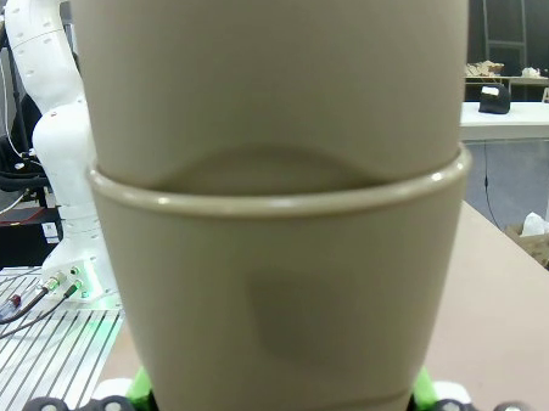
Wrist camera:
**Question:** Given the spot at pixel 1,227 and the spot at pixel 242,203, return the one closer to the camera.
[A] the spot at pixel 1,227
[B] the spot at pixel 242,203
**Answer:** B

**Question:** Given the spot at pixel 43,94 and the spot at pixel 135,281, return the one closer to the camera.
[A] the spot at pixel 135,281
[B] the spot at pixel 43,94
**Answer:** A

**Question:** Given the spot at pixel 498,213 and the spot at pixel 517,11, return the one closer to the camera.
[A] the spot at pixel 498,213
[B] the spot at pixel 517,11
**Answer:** A

**Question:** How far back from the lens is the spot at pixel 413,208?
[A] 2.5 inches
[B] 3.6 inches
**Answer:** A

